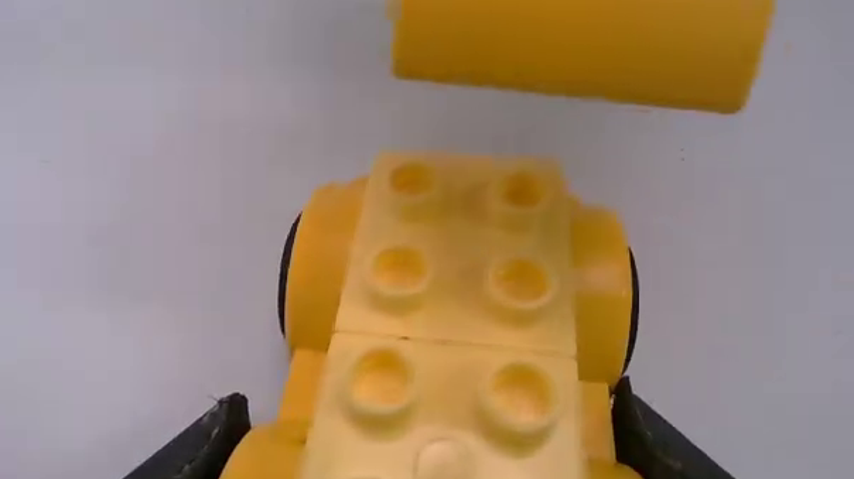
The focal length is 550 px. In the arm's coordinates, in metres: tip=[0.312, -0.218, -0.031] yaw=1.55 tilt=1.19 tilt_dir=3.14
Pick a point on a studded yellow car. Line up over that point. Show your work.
Studded yellow car: at (444, 372)
Where the gripper would land: (416, 428)
Error right in the image ~ 0.005 m
Error up in the image ~ -0.006 m (measured parallel to the ground, though from here the point appears above the landing spot)
Image right, in the arm's axes = (cos(yaw), sin(yaw)) = (cos(1.55), sin(1.55)) = (0.021, 1.000)
Image up, in the arm's axes = (-sin(yaw), cos(yaw)) = (-1.000, 0.021)
Move = error right * image right + error up * image up = 0.005 * (0.021, 1.000) + (-0.006) * (-1.000, 0.021) = (0.006, 0.005) m
New position = tip + move = (0.312, -0.218) + (0.006, 0.005) = (0.318, -0.213) m
Distance to move = sqrt(0.006**2 + 0.005**2) = 0.008 m
Lined up already (within 0.02 m)? 0.008 < 0.02, so yes
